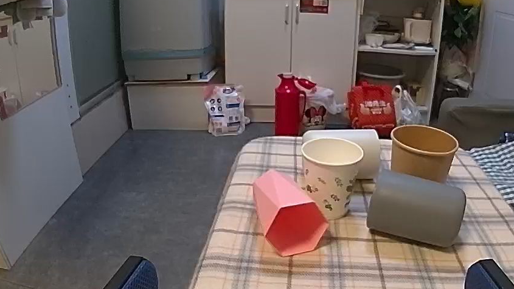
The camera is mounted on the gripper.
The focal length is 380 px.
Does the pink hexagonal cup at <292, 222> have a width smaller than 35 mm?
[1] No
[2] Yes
1
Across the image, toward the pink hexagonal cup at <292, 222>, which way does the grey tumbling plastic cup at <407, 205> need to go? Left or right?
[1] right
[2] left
2
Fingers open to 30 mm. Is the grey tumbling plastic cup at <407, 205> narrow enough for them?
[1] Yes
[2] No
2
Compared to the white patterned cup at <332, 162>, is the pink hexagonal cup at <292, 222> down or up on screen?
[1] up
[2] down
2
